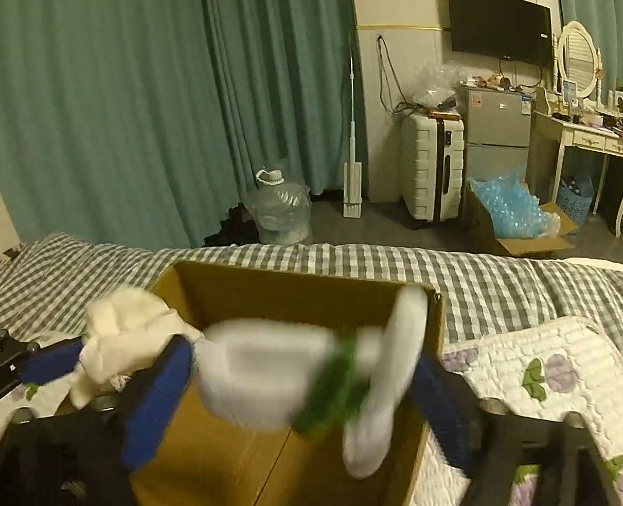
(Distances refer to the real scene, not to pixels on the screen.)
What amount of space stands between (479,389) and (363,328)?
0.13 meters

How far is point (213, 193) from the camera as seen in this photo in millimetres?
1798

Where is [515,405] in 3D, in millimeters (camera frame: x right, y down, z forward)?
(179, 132, 211)

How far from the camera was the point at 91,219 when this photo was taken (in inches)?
36.41

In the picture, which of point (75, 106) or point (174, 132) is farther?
point (174, 132)

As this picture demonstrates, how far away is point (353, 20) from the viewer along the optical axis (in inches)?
58.68

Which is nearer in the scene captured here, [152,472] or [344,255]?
[152,472]

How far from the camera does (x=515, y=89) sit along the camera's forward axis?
4.245 feet

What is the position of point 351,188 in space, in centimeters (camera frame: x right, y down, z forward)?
(24.7, -39.5, 191.3)

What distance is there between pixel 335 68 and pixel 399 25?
1.604 feet

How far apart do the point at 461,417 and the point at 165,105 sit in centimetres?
159.7

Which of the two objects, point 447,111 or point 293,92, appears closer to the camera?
point 447,111

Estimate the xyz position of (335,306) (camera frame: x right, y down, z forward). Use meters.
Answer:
(0.017, 0.038, 0.225)

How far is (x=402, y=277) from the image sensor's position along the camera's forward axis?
1.202 ft

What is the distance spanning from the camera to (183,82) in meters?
1.39

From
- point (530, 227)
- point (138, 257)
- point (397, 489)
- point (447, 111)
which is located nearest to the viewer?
point (397, 489)

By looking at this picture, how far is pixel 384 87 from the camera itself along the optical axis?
167.2 centimetres

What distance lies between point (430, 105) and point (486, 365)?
1.50m

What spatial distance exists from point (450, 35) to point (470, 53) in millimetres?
154

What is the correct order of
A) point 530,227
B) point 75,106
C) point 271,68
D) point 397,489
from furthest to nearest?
point 271,68, point 530,227, point 75,106, point 397,489

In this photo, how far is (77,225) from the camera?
86.1cm

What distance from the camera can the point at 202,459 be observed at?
0.709 ft

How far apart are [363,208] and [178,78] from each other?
1.35 metres
